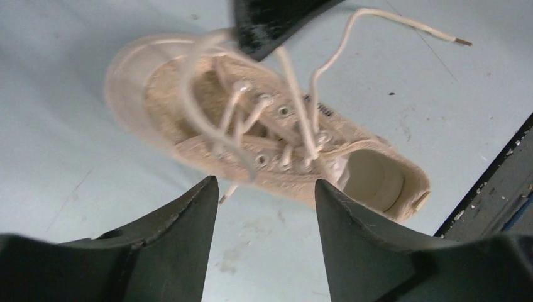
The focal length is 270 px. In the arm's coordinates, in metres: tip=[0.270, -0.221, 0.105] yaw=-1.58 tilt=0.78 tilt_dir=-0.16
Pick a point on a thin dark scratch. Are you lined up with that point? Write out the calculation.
Thin dark scratch: at (420, 36)
Where the gripper would land if lowered vertically: (256, 171)
Gap right in the image ≈ 0.165 m
Gap up in the image ≈ 0.116 m
Image right, in the arm's axes = (cos(yaw), sin(yaw)) = (cos(-1.58), sin(-1.58)) = (-0.009, -1.000)
Image up, in the arm's axes = (-sin(yaw), cos(yaw)) = (1.000, -0.009)
Move = gap right × image right + gap up × image up = 0.165 × (-0.009, -1.000) + 0.116 × (1.000, -0.009) = (0.115, -0.166) m
Goal = tip + move = (0.270, -0.221) + (0.115, -0.166) = (0.385, -0.387) m
Length of the move = √(0.115² + (-0.166)²) = 0.202 m
Lined up (within 0.02 m)? 0.202 ≥ 0.02, so no
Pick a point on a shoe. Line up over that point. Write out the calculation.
Shoe: at (185, 85)
Where the gripper would land if lowered vertically: (256, 171)
Gap right in the image ≈ -0.047 m
Gap up in the image ≈ 0.059 m
Image right, in the arm's axes = (cos(yaw), sin(yaw)) = (cos(-1.58), sin(-1.58)) = (-0.009, -1.000)
Image up, in the arm's axes = (-sin(yaw), cos(yaw)) = (1.000, -0.009)
Move = gap right × image right + gap up × image up = -0.047 × (-0.009, -1.000) + 0.059 × (1.000, -0.009) = (0.059, 0.046) m
Goal = tip + move = (0.270, -0.221) + (0.059, 0.046) = (0.329, -0.175) m
Length of the move = √(0.059² + 0.046²) = 0.075 m
Lined up to begin with (within 0.02 m)? 0.075 ≥ 0.02, so no
